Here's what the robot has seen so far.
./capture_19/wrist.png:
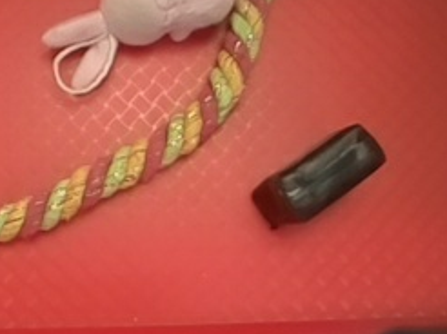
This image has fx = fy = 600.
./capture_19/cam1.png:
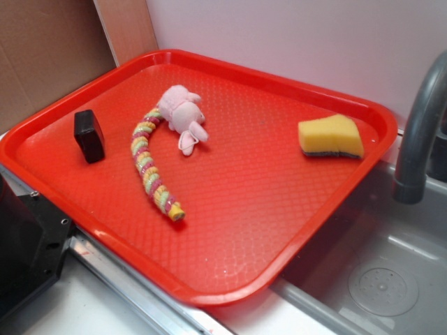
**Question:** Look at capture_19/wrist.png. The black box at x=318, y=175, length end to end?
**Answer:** The actual length of the black box at x=318, y=175 is close to 0.061 metres.

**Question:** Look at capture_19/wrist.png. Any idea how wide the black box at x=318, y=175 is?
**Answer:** The width across the black box at x=318, y=175 works out to 0.023 metres.

